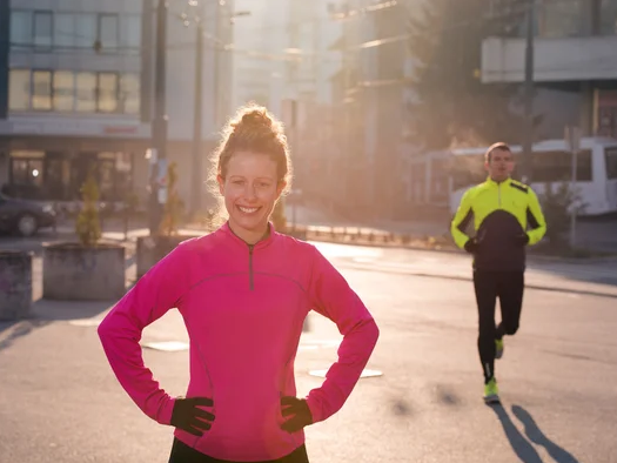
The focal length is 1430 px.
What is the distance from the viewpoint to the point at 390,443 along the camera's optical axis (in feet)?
26.7

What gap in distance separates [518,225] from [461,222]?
0.44 metres

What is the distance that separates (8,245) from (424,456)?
27.4 metres

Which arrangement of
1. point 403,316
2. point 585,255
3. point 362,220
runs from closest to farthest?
point 403,316, point 585,255, point 362,220

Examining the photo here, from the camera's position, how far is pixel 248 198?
396 cm

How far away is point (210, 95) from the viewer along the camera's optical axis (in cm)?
7407

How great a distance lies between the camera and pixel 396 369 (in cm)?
1150

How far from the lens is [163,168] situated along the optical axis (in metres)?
30.8

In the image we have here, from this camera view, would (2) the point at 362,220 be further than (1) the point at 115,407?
Yes

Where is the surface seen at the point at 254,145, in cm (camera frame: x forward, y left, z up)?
(398, 15, 24)

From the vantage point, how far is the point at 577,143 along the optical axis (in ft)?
105

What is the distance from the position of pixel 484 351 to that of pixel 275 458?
20.4 ft

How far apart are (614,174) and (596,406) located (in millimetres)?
41012

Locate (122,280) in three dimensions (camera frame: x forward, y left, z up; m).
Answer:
(18.60, 2.42, -0.64)

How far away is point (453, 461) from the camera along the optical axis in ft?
25.1

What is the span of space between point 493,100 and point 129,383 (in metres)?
60.3

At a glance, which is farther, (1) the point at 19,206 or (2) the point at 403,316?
(1) the point at 19,206

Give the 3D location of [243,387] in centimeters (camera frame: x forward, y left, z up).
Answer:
(384, 17, -42)

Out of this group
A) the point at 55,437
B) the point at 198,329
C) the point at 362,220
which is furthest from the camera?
the point at 362,220

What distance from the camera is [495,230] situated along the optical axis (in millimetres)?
10181

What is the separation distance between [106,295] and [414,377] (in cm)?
806

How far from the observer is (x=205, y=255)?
12.9 ft

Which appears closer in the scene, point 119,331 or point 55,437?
point 119,331
